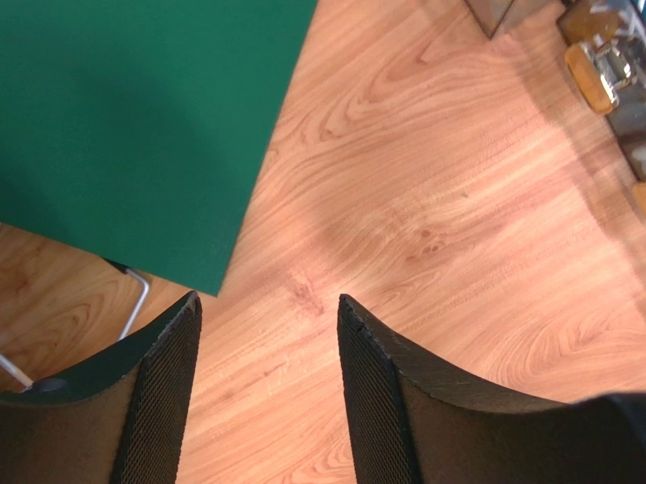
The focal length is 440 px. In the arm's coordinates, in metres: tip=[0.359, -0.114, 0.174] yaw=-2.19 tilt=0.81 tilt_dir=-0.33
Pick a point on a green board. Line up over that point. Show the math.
Green board: at (66, 121)
Spot straight below the gripper: (337, 250)
Offset right in the picture ~ -0.183 m
Offset up in the picture ~ 0.088 m
Picture right, in the arm's axes = (cos(yaw), sin(yaw)) = (cos(-2.19), sin(-2.19)) = (-0.580, -0.814)
Picture up, in the arm's axes = (-sin(yaw), cos(yaw)) = (0.814, -0.580)
Move = offset right * picture right + offset up * picture up = -0.183 * (-0.580, -0.814) + 0.088 * (0.814, -0.580) = (0.178, 0.098) m
Target = tip + move = (0.359, -0.114) + (0.178, 0.098) = (0.537, -0.016) m
Length of the move = sqrt(0.178**2 + 0.098**2) = 0.203 m
Lined up already (within 0.02 m)? 0.203 >= 0.02, so no
